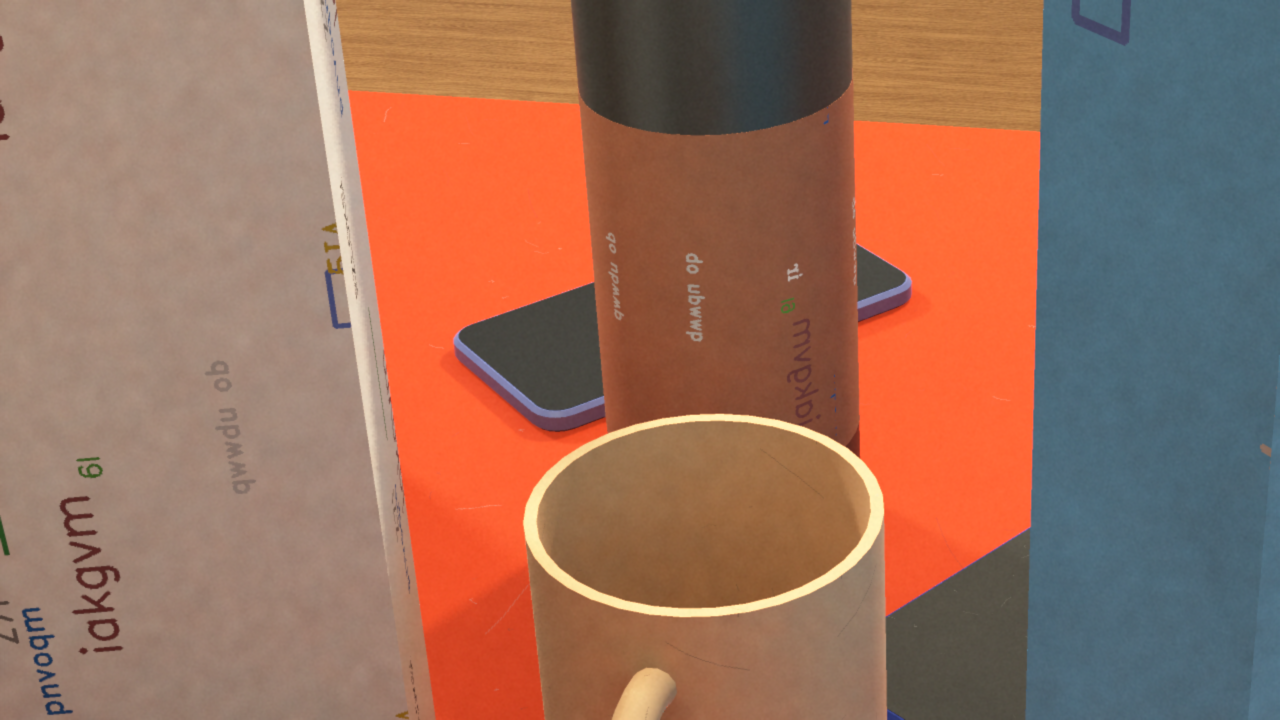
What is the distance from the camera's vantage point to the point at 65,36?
455 millimetres

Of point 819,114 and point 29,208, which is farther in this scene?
point 819,114

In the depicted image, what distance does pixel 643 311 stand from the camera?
635 mm

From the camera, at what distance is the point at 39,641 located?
0.53 meters

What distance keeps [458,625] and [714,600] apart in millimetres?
109

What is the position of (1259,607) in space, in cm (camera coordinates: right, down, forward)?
(9.7, 3.9, 35.8)

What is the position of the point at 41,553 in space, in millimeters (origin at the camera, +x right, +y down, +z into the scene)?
(-135, 44, 516)

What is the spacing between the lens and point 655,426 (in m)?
0.56

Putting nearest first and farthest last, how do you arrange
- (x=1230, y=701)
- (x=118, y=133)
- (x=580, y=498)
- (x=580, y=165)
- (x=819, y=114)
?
1. (x=1230, y=701)
2. (x=118, y=133)
3. (x=580, y=498)
4. (x=819, y=114)
5. (x=580, y=165)

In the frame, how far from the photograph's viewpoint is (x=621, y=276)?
636mm

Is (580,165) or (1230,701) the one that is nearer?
(1230,701)

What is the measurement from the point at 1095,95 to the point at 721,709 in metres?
0.20

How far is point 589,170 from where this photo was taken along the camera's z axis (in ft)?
2.08

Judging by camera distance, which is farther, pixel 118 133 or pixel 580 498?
pixel 580 498

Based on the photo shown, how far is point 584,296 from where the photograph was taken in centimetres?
82.6

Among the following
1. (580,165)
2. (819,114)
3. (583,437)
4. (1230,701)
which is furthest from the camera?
(580,165)

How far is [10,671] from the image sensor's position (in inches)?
20.95

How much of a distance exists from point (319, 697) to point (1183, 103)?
283 mm

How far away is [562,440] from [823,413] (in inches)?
5.12

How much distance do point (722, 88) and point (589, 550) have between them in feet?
0.41

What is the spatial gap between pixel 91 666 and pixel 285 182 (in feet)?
0.44

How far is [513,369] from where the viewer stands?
0.78 metres

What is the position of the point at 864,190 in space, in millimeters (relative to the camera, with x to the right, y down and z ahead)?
(89, -67, 904)
